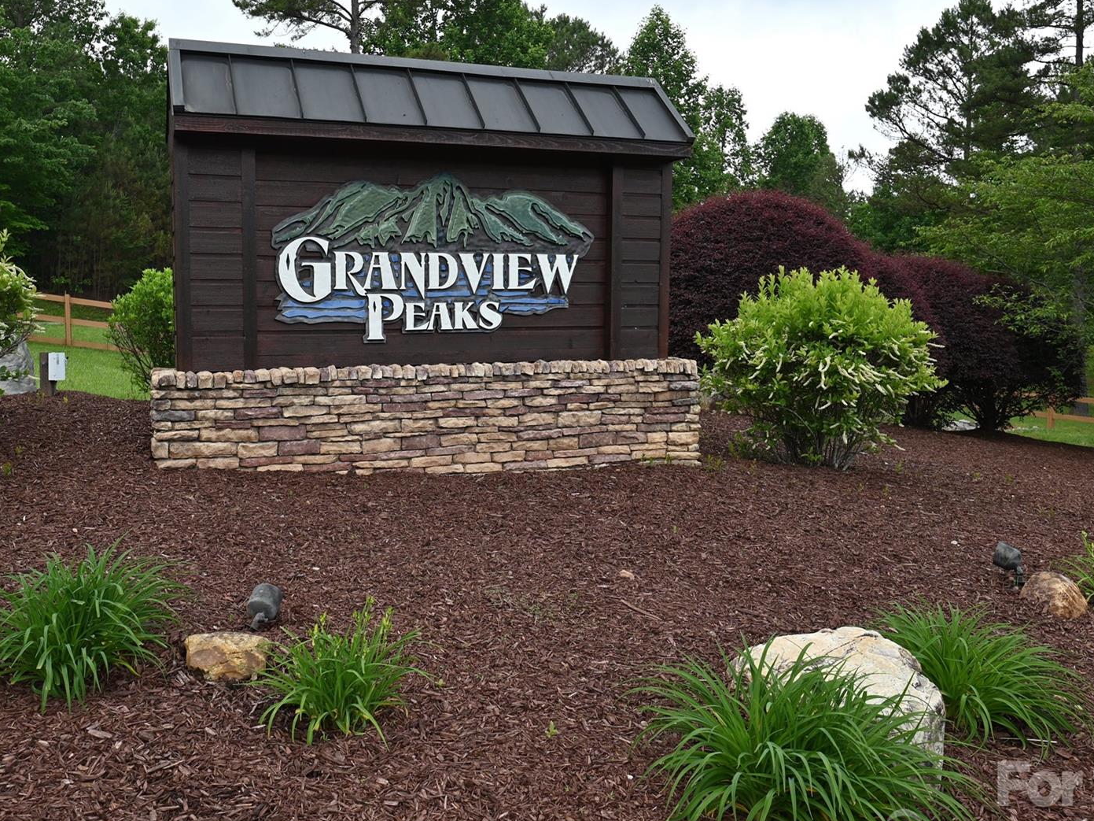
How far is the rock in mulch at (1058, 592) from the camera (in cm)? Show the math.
Opposite edges: (1028, 578), (1086, 612)
Real size: about 31.4 cm
Size in pixels = sqrt((1086 - 1028)^2 + (612 - 578)^2) = 67 px
Focal length: about 880 px
Depth = focal length * real size / size in pixels = 880 * 31.4 / 67 = 412.4 cm
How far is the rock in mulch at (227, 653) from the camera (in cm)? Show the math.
Opposite edges: (185, 656), (267, 656)
Real size: about 27.9 cm
Size in pixels = 267 - 185 = 82 px
Depth = focal length * real size / size in pixels = 880 * 27.9 / 82 = 299.4 cm
